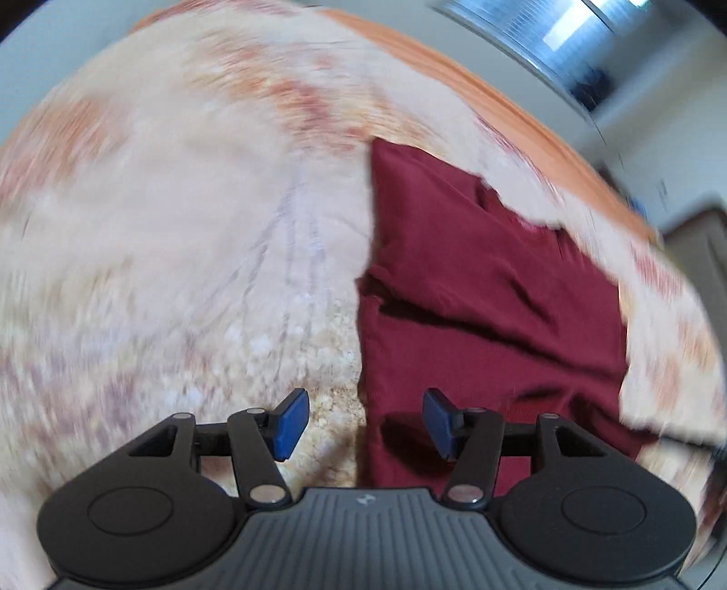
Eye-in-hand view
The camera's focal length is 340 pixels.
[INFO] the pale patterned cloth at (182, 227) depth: 19 cm
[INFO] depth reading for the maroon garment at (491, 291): 30 cm
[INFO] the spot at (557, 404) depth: 30 cm
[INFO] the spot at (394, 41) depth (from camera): 83 cm
